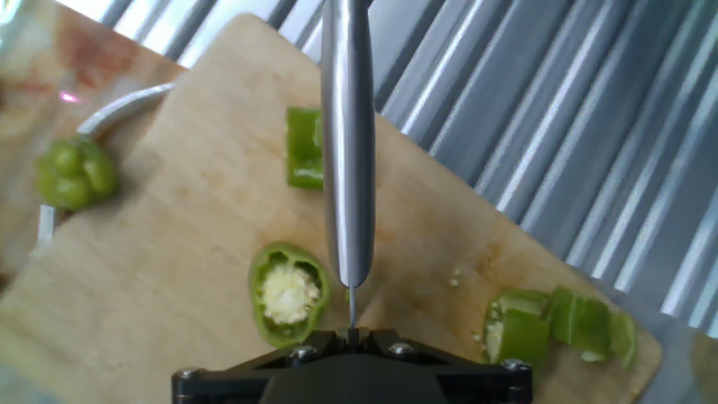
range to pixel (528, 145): 13 in
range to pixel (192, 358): 11 in
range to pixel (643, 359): 12 in
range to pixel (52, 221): 11 in
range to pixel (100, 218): 11 in
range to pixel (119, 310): 11 in
